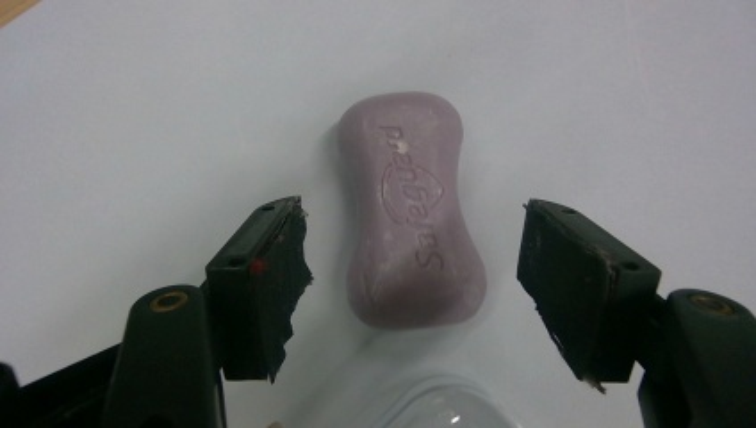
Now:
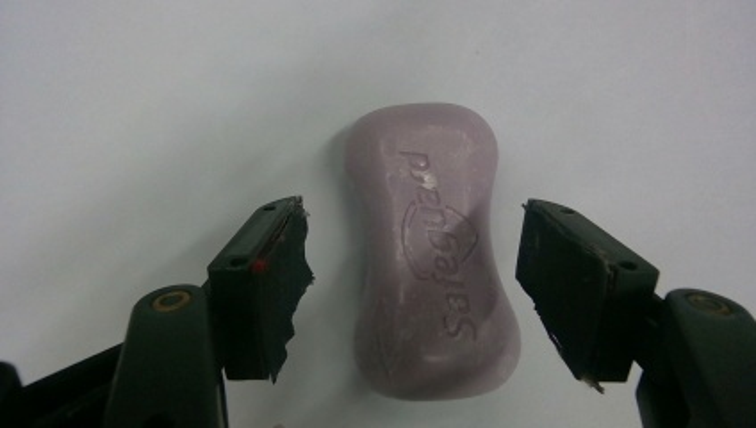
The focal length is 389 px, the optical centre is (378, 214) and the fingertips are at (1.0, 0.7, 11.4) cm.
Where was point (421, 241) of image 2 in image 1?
[396, 193]
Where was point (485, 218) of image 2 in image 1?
[451, 177]
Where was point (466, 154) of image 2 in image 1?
[432, 126]
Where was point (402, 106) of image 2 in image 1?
[383, 94]
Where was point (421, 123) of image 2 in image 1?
[396, 104]
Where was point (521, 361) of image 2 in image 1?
[487, 294]
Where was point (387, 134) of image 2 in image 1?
[369, 114]
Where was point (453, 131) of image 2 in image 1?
[422, 109]
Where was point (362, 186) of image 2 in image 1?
[350, 155]
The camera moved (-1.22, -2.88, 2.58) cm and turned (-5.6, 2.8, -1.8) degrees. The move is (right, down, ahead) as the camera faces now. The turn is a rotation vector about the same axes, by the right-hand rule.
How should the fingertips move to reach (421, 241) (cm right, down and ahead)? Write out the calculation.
Same point in image 1: (396, 193)
Lens distortion: small
With the camera's turn undone = (396, 193) rotated by (5.6, -2.8, 1.8) degrees = (378, 155)
Disparity in y = 155 - 241 = -86 px
Pixels from centre = 155 - 214 = -59 px
Depth = (focal length * move down - pixels from centre * move ahead) / disparity = (389 * (-2.88) - (-59) * 2.58) / (-86) = (-1120.32 - (-152.22)) / (-86) = -968.1 / (-86) = 11.3 cm
Right of the camera = (x - centre x) * depth / focal length = (421 - 378) * 11.3 / 389 = 1.2 cm
Down from the camera = (y - centre y) * depth / focal length = (241 - 214) * 11.3 / 389 = 0.8 cm
Offset = (right, down, depth) - fingertips = (1.2, 0.8, 11.3) - (1.0, 0.7, 11.4) = (0.2, 0.1, -0.1) cm
Would the fingertips close on that exact spot? yes
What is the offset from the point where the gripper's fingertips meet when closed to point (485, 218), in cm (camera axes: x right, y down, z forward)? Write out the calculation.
Same point in image 1: (451, 177)
Lens distortion: small
With the camera's turn undone = (451, 177) rotated by (5.6, -2.8, 1.8) degrees = (434, 141)
Disparity in y = 141 - 218 = -77 px
Pixels from centre = 141 - 214 = -73 px
Depth = (focal length * move down - pixels from centre * move ahead) / disparity = (389 * (-2.88) - (-73) * 2.58) / (-77) = (-1120.32 - (-188.34)) / (-77) = -931.98 / (-77) = 12.1 cm
Right of the camera = (x - centre x) * depth / focal length = (485 - 378) * 12.1 / 389 = 3.3 cm
Down from the camera = (y - centre y) * depth / focal length = (218 - 214) * 12.1 / 389 = 0.1 cm
Offset = (right, down, depth) - fingertips = (3.3, 0.1, 12.1) - (1.0, 0.7, 11.4) = (2.3, -0.6, 0.7) cm
Would the fingertips close on that exact spot? maybe
